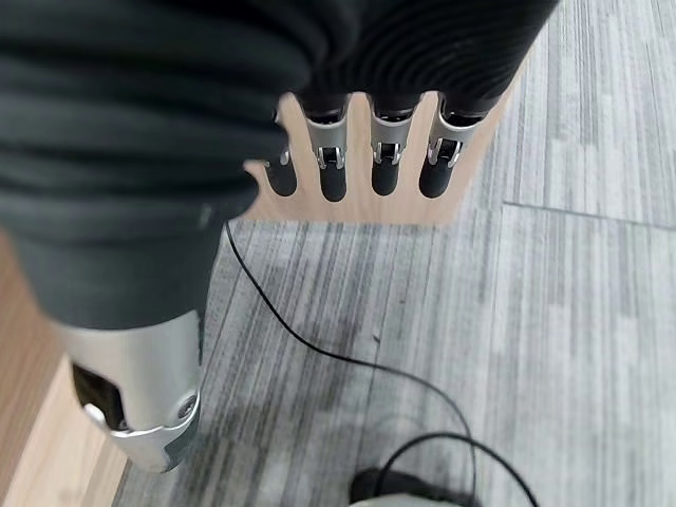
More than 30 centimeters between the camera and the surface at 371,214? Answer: yes
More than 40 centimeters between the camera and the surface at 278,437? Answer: yes
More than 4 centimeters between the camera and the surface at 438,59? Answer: yes
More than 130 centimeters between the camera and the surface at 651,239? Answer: no
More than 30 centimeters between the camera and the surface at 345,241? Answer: yes
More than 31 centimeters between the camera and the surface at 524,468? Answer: yes
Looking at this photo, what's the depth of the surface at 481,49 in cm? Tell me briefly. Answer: Looks like 6.0 centimeters.
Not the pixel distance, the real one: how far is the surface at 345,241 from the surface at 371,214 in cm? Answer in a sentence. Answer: It comes to 7.6 centimeters.
